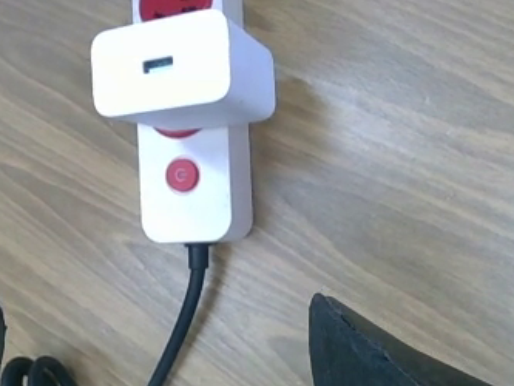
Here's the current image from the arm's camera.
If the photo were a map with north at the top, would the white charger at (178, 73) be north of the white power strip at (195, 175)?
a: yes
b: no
a
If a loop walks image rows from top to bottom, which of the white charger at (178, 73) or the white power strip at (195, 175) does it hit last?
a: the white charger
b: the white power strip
b
